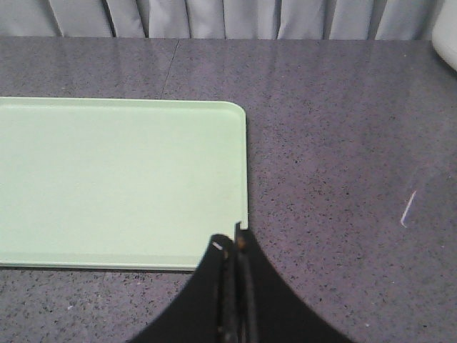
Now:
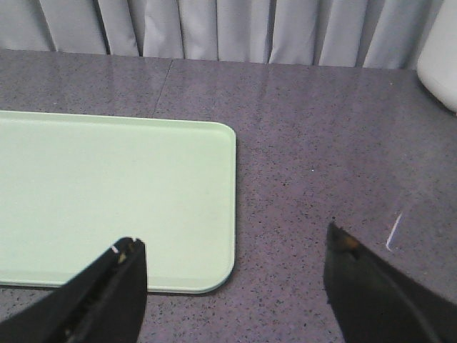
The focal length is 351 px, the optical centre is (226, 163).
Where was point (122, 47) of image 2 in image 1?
[127, 29]
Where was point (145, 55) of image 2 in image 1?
[151, 36]
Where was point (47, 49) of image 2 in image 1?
[53, 34]
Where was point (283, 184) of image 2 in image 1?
[295, 162]
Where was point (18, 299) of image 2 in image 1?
[36, 280]
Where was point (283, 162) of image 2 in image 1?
[295, 139]
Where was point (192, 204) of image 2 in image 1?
[203, 184]
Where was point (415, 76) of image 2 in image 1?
[430, 47]
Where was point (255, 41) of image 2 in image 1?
[263, 16]
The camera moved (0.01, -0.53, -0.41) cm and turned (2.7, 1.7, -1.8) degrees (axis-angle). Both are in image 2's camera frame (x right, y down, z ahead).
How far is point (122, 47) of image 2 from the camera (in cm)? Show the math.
Same point in image 1: (127, 29)
Lens distortion: small
With the camera's turn undone = (127, 29) rotated by (-2.7, -1.7, 1.8) degrees = (121, 43)
Disparity in y = 43 - 47 = -4 px, too small to triangulate
Depth by eye ≈ 70.1 cm
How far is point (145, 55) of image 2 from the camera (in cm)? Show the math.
Same point in image 1: (151, 36)
Lens distortion: small
With the camera's turn undone = (151, 36) rotated by (-2.7, -1.7, 1.8) degrees = (145, 51)
Disparity in y = 51 - 55 = -4 px, too small to triangulate
Depth by eye ≈ 70.9 cm
